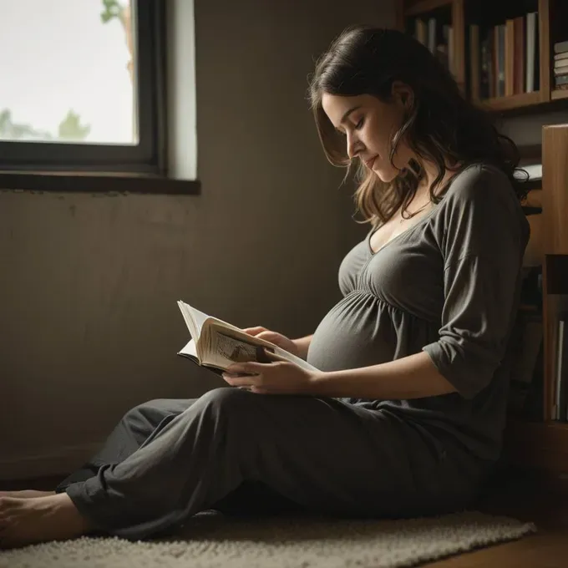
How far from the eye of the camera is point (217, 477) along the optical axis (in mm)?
1369

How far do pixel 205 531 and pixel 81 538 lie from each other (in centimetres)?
21

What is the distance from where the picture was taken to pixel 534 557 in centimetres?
135

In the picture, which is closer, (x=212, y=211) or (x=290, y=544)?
(x=290, y=544)

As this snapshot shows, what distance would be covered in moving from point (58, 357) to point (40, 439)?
0.67 ft

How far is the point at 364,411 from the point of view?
147 cm

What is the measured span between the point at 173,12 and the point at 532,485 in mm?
1506

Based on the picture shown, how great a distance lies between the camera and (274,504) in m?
1.54

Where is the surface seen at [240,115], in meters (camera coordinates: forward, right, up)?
(2.24, -0.12, 0.45)

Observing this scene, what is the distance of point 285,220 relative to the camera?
2.31 metres

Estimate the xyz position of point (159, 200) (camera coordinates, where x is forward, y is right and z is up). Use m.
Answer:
(2.12, -0.32, 0.21)

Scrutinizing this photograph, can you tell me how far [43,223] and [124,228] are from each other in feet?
0.65

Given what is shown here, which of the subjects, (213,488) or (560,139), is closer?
(213,488)

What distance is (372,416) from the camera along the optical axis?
1.46m

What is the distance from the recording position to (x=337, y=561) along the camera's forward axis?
127 cm

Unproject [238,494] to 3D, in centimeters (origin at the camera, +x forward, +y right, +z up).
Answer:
(153, -8, -39)

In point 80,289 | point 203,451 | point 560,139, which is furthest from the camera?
point 80,289

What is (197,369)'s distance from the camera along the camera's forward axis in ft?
7.23

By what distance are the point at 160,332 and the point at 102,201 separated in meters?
0.36

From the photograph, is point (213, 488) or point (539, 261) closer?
point (213, 488)

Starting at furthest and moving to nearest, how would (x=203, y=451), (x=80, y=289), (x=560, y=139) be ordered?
(x=80, y=289)
(x=560, y=139)
(x=203, y=451)

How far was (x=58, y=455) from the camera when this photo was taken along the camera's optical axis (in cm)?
204

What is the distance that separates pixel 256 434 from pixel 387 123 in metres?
0.62
